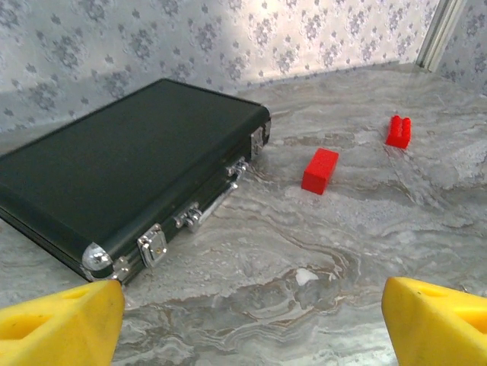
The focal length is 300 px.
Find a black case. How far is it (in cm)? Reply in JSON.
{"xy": [130, 175], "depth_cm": 29.9}
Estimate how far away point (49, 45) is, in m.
0.456
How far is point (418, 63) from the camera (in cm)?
80.2
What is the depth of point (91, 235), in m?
0.243
